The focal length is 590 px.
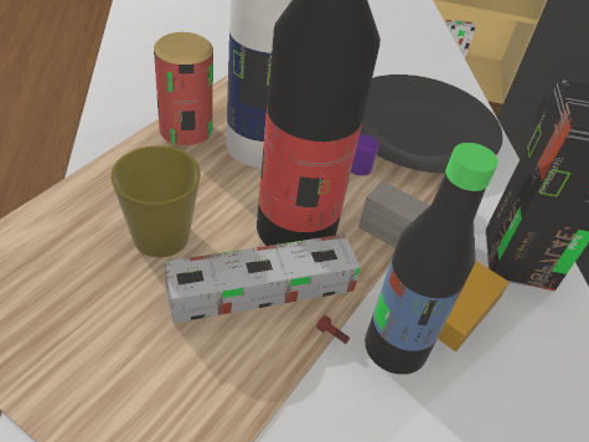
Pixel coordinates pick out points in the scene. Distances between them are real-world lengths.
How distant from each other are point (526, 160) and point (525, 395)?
0.22m

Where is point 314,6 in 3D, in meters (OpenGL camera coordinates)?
(0.015, 0.161, -0.444)

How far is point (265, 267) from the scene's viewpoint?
1.825ft

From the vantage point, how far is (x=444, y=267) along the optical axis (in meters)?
0.44

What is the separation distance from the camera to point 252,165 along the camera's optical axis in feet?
2.33

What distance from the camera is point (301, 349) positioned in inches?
21.40

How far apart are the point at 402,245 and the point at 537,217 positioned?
18.2 centimetres

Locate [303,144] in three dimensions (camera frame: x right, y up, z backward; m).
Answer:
(0.007, 0.066, -0.512)

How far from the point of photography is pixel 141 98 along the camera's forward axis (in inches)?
30.98

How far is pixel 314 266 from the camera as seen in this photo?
1.849 feet

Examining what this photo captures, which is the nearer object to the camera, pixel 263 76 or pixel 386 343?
pixel 386 343

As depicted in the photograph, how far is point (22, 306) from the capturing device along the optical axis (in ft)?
1.78

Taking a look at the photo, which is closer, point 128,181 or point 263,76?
point 128,181

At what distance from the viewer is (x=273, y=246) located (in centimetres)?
57.5

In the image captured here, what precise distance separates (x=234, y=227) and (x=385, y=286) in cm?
20.7

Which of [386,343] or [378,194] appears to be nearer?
[386,343]

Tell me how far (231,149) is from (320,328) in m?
0.27
